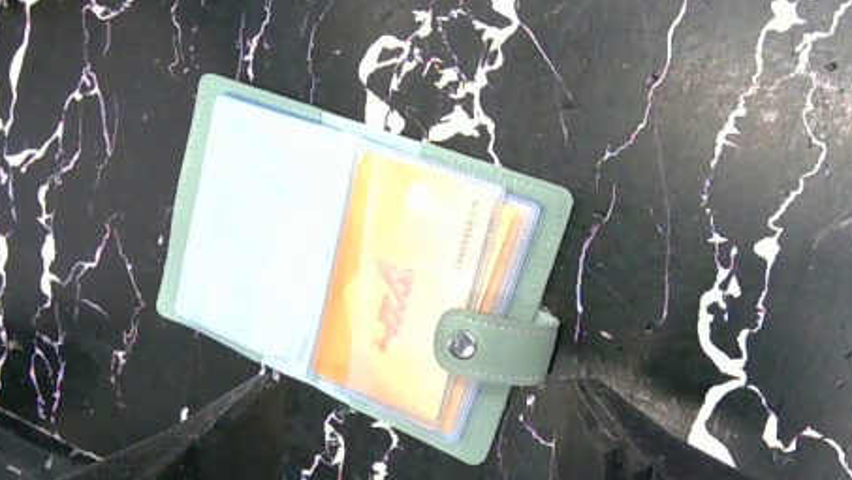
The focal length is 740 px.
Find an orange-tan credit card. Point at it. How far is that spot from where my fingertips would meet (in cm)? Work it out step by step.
Where the fingertips would meet: pixel (417, 390), depth ~ 14.9 cm
Orange-tan credit card: pixel (416, 219), depth ~ 26.0 cm
Ahead = object depth - fingertip depth = 26.0 - 14.9 = 11.1 cm
Right of the fingertips ~ -0.7 cm
Down from the fingertips ~ -4.7 cm
Distance = sqrt(ahead**2 + right**2 + down**2) = sqrt(11.1**2 + (-0.7)**2 + (-4.7)**2) = 12.1 cm
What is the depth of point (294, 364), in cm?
29.1
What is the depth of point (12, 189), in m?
0.353
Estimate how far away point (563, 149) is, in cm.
24.7
